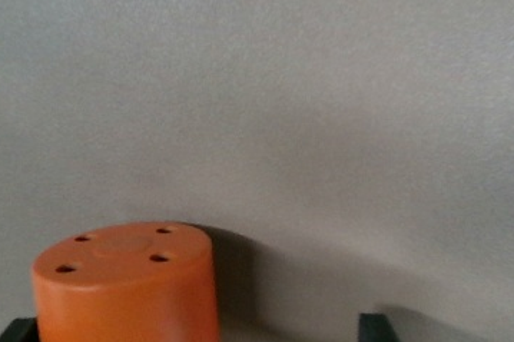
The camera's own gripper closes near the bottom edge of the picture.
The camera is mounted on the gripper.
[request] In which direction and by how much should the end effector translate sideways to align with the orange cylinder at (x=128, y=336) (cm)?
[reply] left by 1.4 cm
